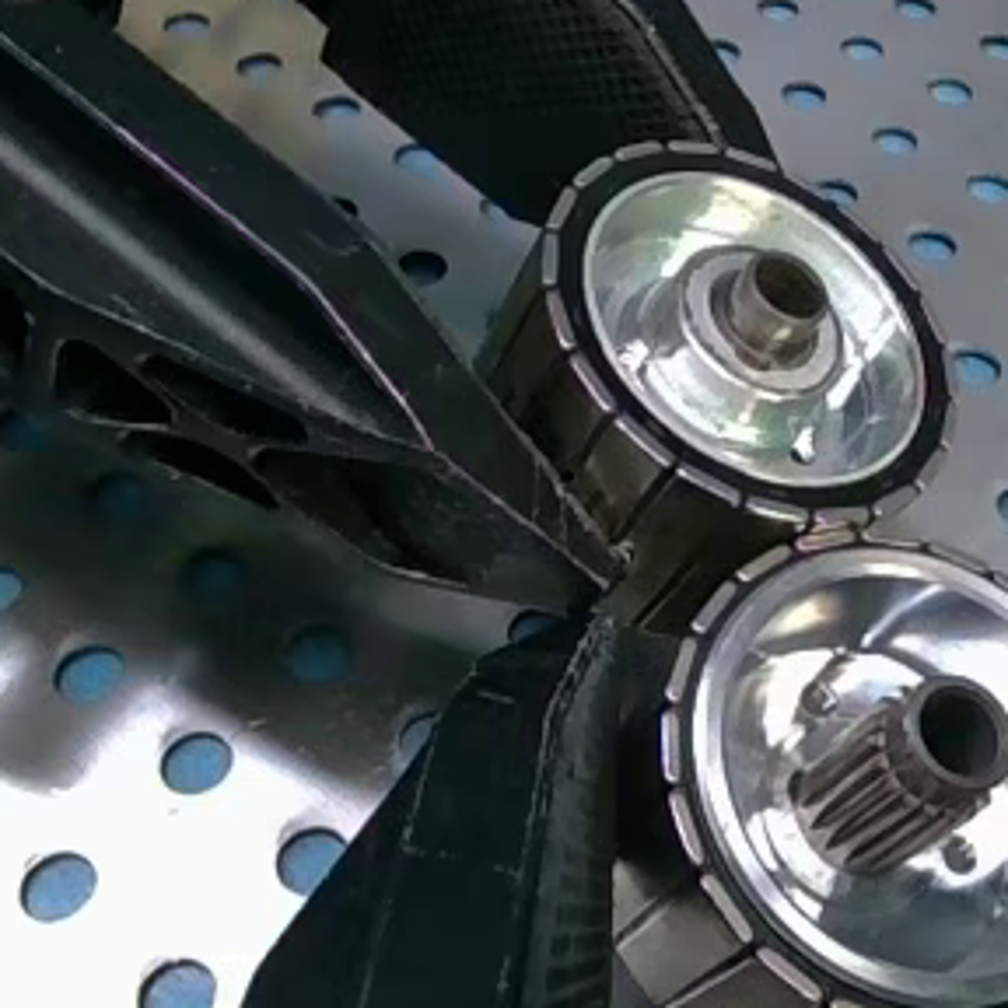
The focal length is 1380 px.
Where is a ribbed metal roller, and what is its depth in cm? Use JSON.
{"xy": [726, 365], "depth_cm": 10.7}
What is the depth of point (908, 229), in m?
0.175
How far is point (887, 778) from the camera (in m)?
0.087
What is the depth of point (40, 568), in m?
0.134
